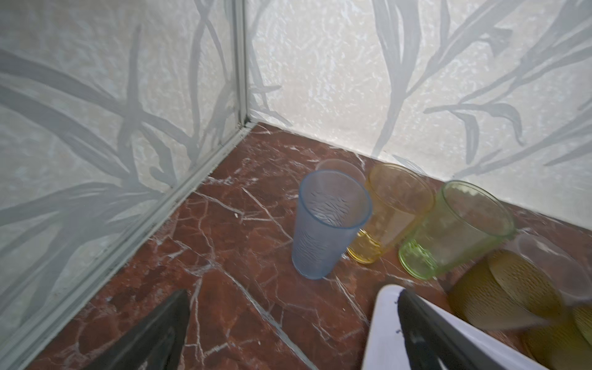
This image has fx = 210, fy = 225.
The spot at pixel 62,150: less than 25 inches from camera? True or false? True.
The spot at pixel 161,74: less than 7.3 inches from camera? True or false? False.
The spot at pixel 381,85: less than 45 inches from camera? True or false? True.
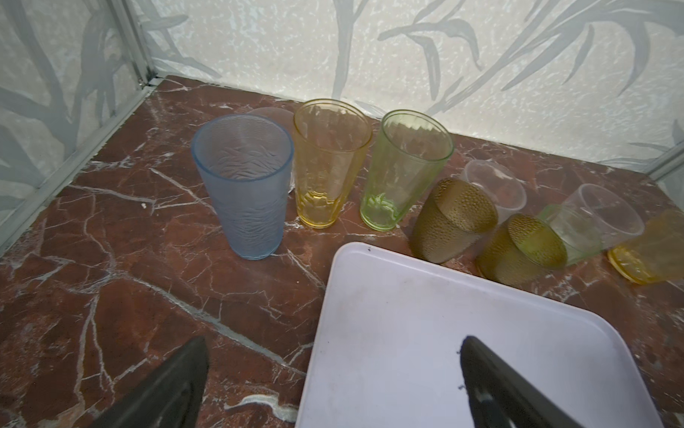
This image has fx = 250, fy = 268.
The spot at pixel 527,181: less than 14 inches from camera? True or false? False.
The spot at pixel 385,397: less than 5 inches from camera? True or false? False.
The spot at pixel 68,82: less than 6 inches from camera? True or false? False.
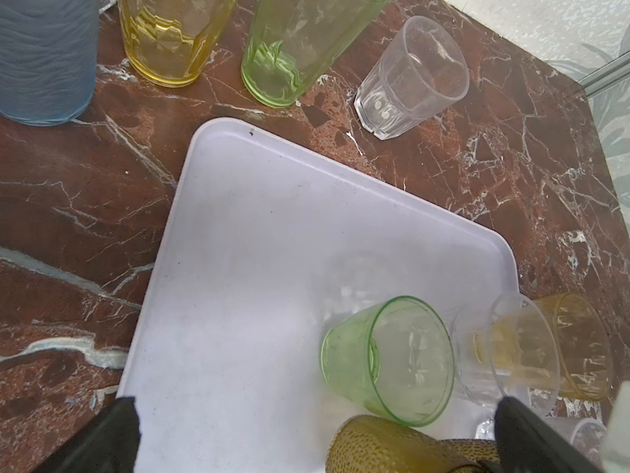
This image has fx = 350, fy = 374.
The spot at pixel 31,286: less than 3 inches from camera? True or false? False.
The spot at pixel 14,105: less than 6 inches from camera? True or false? False.
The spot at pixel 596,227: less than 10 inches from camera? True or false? False.
